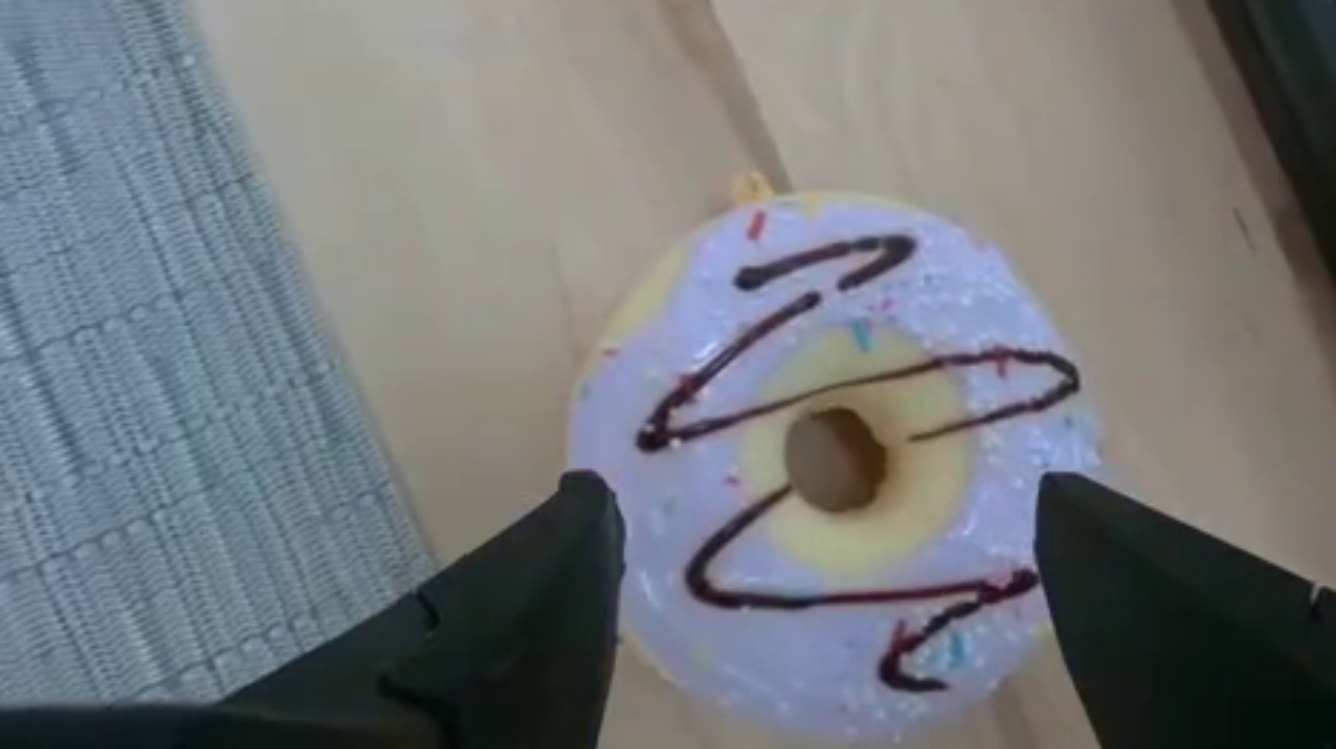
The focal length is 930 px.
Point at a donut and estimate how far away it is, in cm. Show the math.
Pixel: (833, 327)
Endpoints: (744, 713), (907, 207)
Size in the image = sqrt((907 - 744)**2 + (713 - 207)**2) = 532 px
True size ~ 7.9 cm
Depth = focal length * true size / size in the image = 930 * 7.9 / 532 = 13.8 cm
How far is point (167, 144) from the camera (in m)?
0.15
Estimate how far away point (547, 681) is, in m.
0.08
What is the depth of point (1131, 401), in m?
0.17
